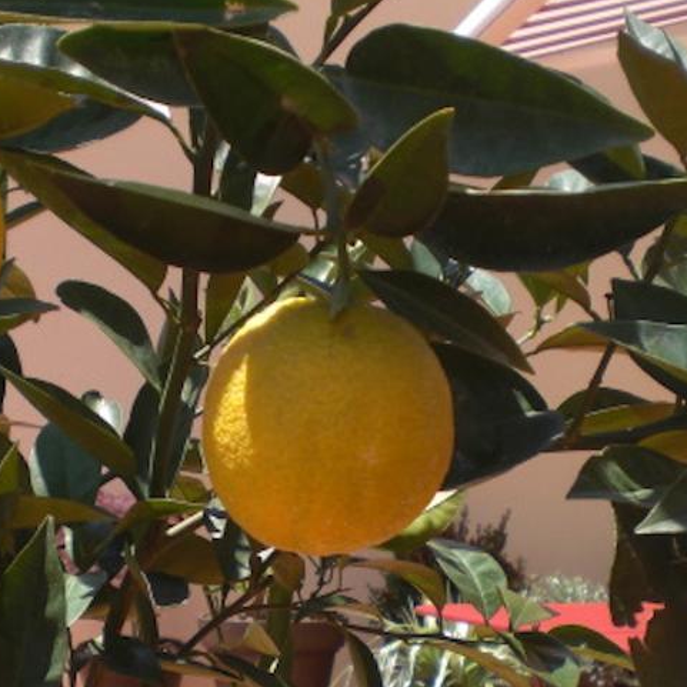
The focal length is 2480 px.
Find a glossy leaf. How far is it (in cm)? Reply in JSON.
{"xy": [482, 102], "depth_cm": 69.5}
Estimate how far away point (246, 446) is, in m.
0.695
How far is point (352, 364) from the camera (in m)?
0.689
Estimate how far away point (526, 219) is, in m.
0.697
